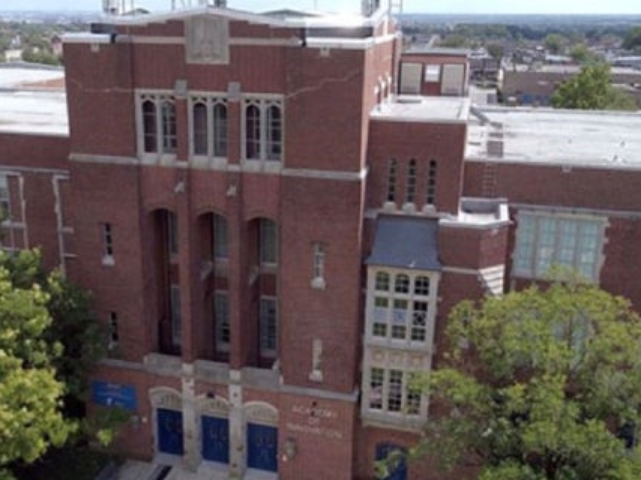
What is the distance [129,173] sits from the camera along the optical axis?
1260 inches

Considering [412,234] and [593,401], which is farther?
[412,234]

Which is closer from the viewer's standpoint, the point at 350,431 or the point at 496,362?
the point at 496,362

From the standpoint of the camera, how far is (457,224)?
3023 centimetres

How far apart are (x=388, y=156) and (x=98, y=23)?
13.9m

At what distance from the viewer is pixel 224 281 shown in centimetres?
3539

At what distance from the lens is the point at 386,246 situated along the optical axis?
31.4 metres

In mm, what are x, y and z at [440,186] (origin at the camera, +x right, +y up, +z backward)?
(4980, 2223, -31268)

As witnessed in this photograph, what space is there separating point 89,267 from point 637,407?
23.4 m

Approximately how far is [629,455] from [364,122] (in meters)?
15.2

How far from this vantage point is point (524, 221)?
32.2 metres

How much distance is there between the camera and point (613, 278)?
105 ft

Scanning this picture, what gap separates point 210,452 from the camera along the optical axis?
36393mm

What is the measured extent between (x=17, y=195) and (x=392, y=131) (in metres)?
19.5

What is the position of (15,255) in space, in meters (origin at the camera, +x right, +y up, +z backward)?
(-14.35, -0.74, -33.74)

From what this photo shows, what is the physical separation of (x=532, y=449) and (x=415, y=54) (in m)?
37.1

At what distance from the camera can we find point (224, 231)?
34.7 metres

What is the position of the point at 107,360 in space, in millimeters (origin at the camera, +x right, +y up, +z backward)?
(-10431, -5925, -35416)

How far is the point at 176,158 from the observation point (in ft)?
103

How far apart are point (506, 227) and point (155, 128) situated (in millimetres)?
15358
